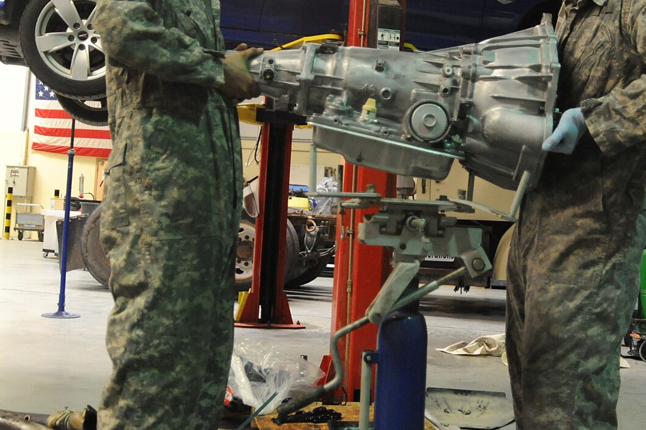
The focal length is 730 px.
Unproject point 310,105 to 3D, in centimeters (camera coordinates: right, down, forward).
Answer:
(-3, -25, 167)

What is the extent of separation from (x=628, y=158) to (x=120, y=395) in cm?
124

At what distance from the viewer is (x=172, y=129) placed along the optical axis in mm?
1708

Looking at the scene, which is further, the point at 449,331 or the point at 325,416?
the point at 449,331

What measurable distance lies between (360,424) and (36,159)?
50.9 ft

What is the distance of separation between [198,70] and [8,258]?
30.8ft

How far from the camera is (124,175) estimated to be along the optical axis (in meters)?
1.71

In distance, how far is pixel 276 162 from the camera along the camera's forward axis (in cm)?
509

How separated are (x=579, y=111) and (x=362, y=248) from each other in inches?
64.8

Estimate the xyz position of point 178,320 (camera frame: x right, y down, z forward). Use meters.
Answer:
(-0.32, 0.23, 1.69)

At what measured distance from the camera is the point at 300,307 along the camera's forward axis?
6.93m

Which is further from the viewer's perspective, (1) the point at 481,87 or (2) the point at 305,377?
(2) the point at 305,377

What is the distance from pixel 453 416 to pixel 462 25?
2533 mm

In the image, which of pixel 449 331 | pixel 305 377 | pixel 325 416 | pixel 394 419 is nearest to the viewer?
pixel 394 419

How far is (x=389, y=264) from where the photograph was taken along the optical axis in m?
3.10

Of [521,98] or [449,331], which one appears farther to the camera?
[449,331]

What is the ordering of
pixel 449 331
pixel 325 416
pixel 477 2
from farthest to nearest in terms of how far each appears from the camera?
pixel 449 331, pixel 477 2, pixel 325 416

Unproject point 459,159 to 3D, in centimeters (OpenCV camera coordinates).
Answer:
(31, -13, 166)

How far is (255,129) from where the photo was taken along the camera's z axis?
48.6 feet

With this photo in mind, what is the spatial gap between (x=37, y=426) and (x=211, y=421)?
3.40ft

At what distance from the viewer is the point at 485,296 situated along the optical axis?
861 cm

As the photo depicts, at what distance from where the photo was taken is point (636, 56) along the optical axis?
1627mm

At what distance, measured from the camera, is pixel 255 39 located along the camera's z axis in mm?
4232
